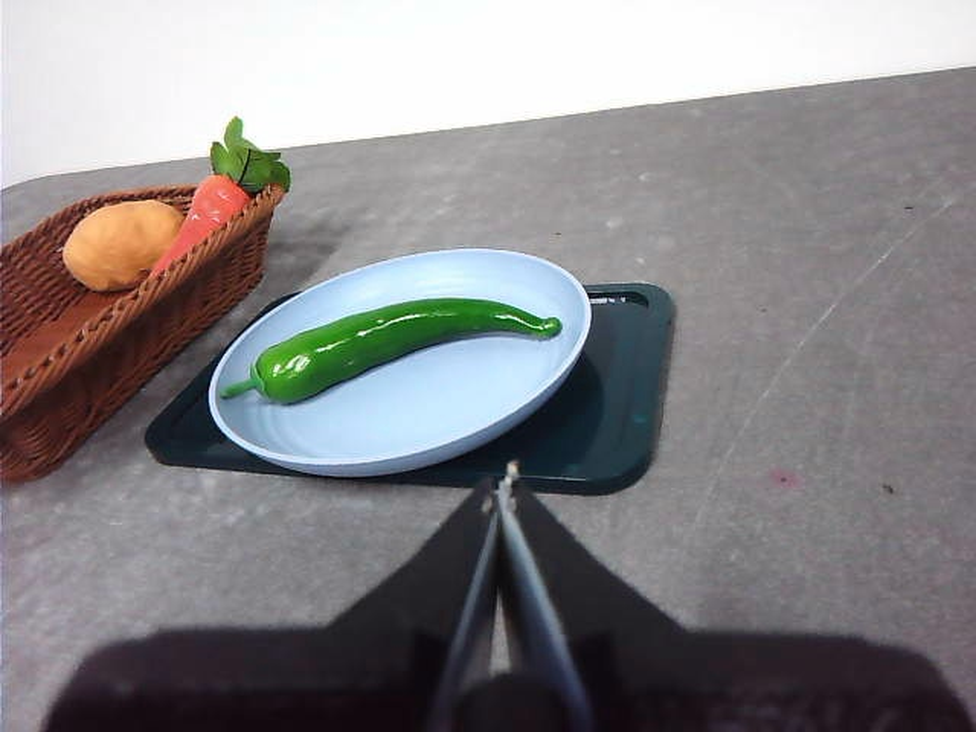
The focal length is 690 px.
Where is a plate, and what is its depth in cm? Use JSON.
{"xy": [432, 404], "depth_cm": 34.5}
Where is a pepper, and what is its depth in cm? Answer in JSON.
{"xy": [299, 366], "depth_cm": 35.3}
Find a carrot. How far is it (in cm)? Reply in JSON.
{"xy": [246, 168], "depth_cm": 48.3}
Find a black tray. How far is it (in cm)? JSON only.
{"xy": [587, 443], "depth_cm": 30.5}
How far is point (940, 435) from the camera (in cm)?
27.5
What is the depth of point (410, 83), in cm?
73.1
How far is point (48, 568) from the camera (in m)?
0.310
